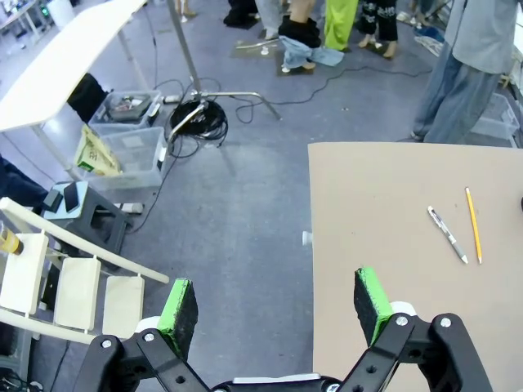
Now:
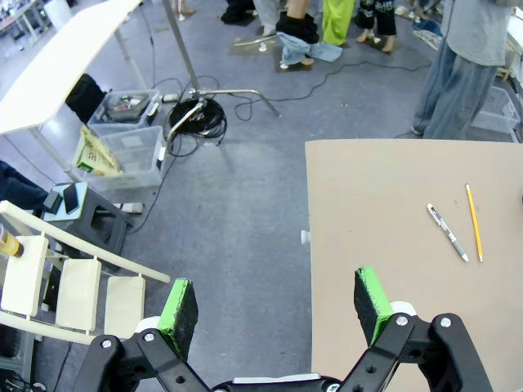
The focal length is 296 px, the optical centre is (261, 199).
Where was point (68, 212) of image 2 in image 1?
[68, 211]
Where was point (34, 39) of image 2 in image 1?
[36, 38]
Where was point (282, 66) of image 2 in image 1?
[283, 70]
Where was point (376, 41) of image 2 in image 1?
[377, 46]
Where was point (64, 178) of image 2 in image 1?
[64, 177]
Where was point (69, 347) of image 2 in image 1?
[66, 346]
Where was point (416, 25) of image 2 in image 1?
[417, 31]
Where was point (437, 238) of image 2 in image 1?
[437, 240]
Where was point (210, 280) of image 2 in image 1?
[209, 281]
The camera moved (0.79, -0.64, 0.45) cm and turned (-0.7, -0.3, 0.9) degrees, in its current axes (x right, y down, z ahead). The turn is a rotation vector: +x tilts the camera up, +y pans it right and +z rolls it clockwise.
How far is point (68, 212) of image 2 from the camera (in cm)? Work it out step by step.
In image 1: (68, 211)
Lens distortion: too large to triangulate
Depth by eye ≈ 116.8 cm
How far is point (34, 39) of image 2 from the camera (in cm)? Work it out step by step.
In image 1: (36, 38)
Lens distortion: too large to triangulate
Depth by eye ≈ 335.2 cm
